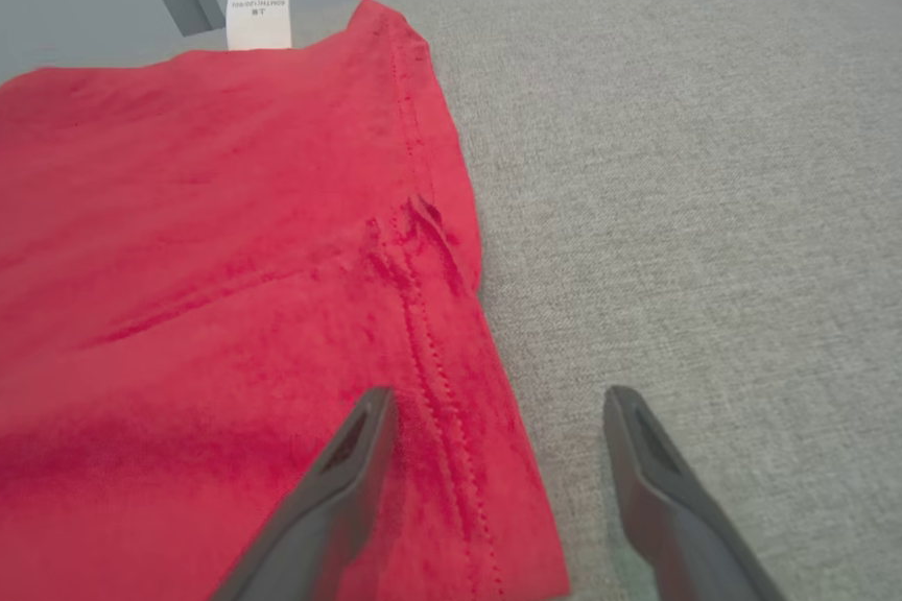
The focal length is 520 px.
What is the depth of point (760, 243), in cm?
13.7
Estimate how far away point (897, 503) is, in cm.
9.7
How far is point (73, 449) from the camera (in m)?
0.11
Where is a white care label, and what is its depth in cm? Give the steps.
Location: (258, 16)
Opposite edges: (225, 19), (289, 14)
Apparent size = sqrt((289 - 225)^2 + (19 - 14)^2) = 64 px
Real size ≈ 2.6 cm
Distance from the camera = focal length * real size / apparent size = 520 * 2.6 / 64 = 21.1 cm
